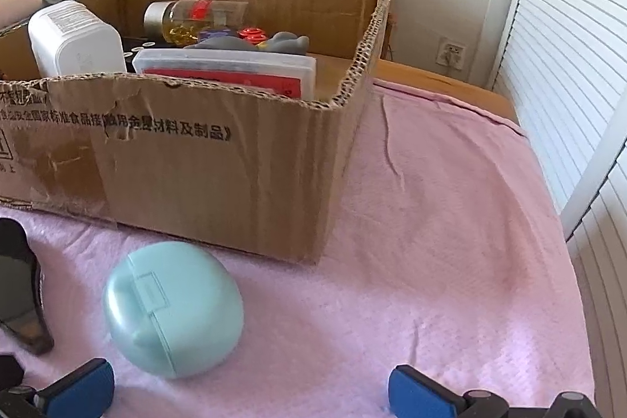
1. Which of the white jug and the round blue case is the camera farther from?
the white jug
2. Say which is nearer to the lens: the cloth or the box.
the box
3. How wide does the round blue case measure? Roughly is fine. Spell it out.
fifty millimetres
4. distance from camera to the paddle? Roughly is fine. Spell it out.
one hundred sixty-two millimetres
